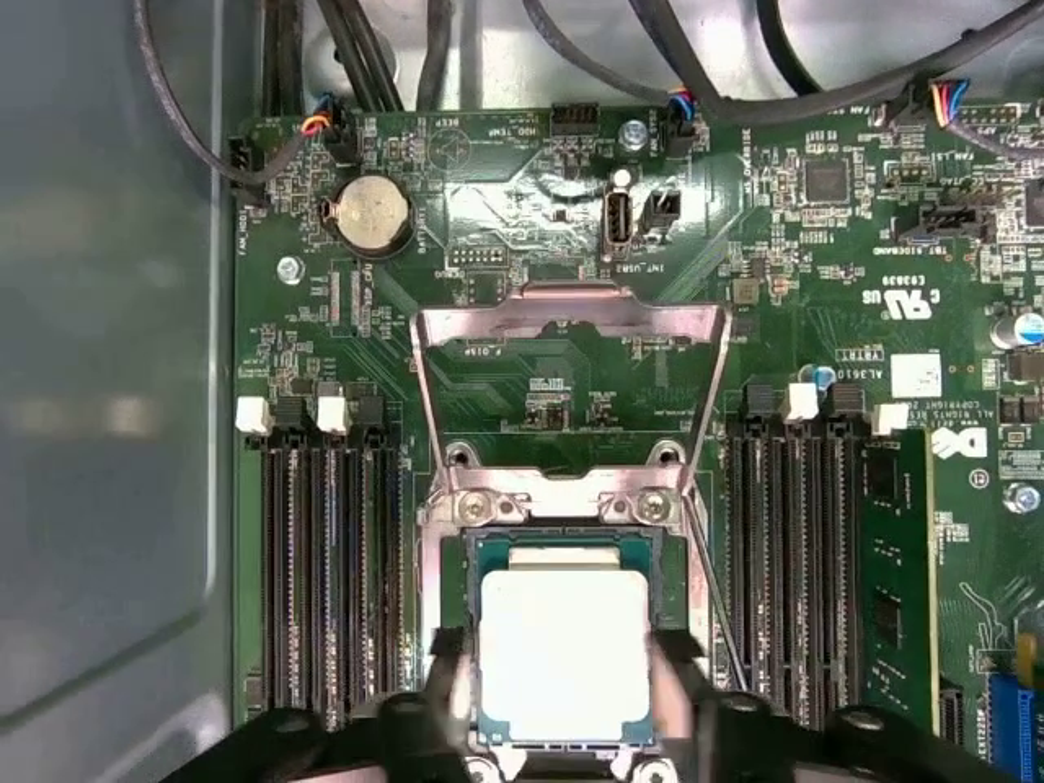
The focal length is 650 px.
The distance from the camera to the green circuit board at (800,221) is 173 mm.
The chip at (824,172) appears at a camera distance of 173 mm.
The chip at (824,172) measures 11 mm across.
